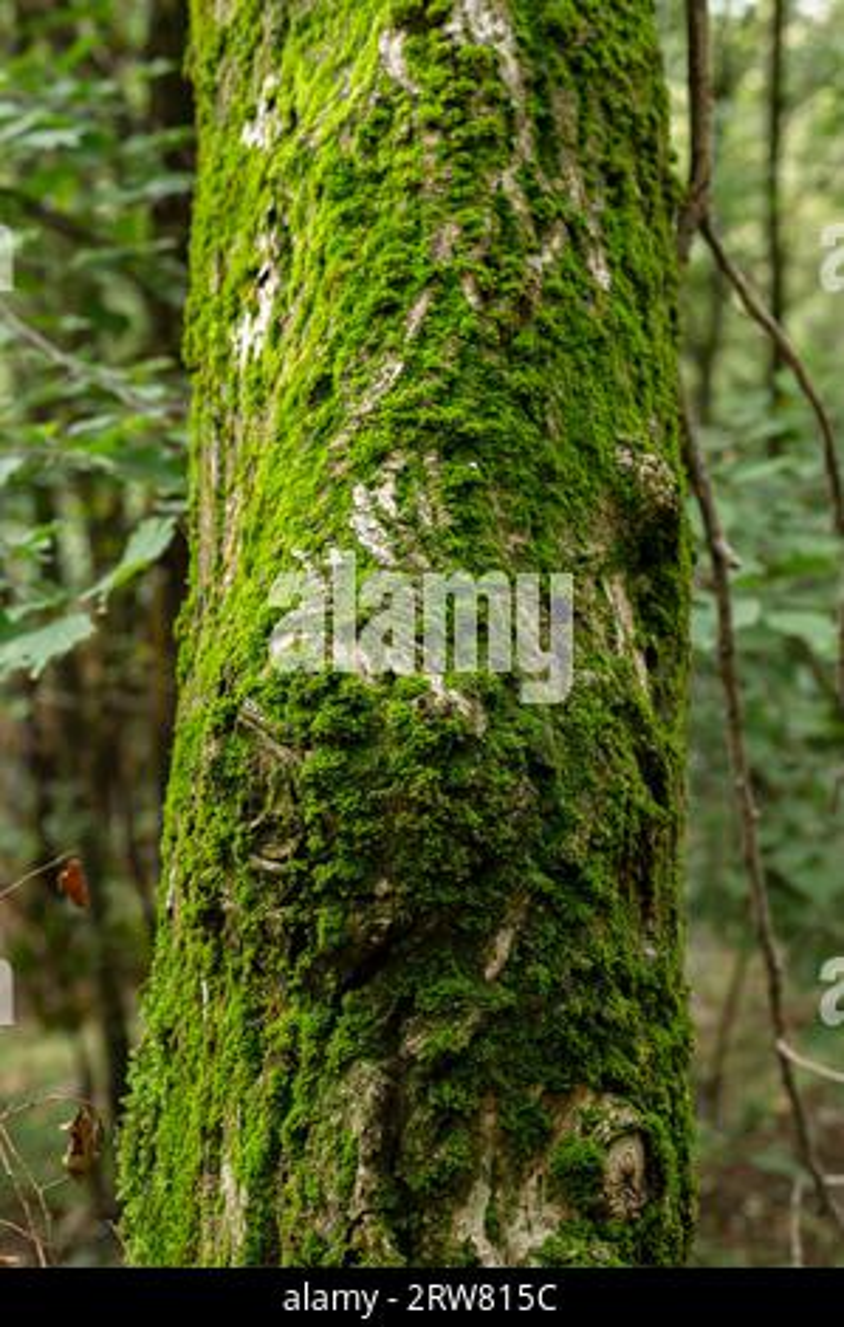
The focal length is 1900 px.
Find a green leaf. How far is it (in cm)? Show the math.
Position in the image: (136, 554)
Edge pixels: (97, 597), (173, 518)
Span in pixels = √((173 - 97)² + (597 - 518)²) = 110 px
Physical span ≈ 8.0 cm
Distance from the camera = focal length · physical span / span in pixels = 1900 · 8.0 / 110 = 138.2 cm
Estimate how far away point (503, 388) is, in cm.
96.6
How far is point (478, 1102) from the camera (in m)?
0.872
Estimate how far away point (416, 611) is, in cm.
91.8
